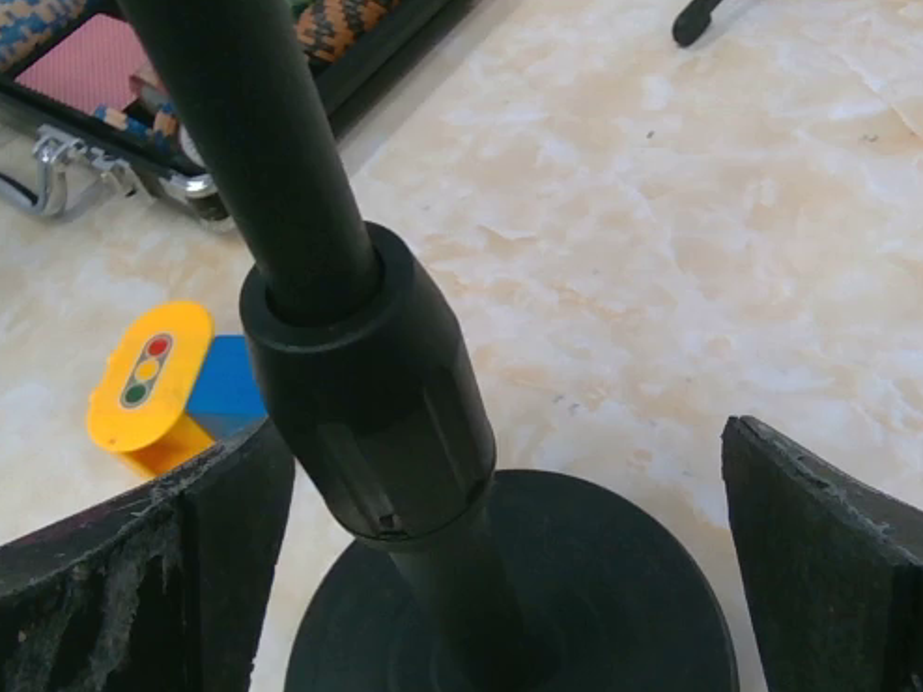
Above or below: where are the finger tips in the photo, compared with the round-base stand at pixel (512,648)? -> Above.
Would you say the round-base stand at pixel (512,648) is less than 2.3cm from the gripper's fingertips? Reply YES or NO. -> NO.
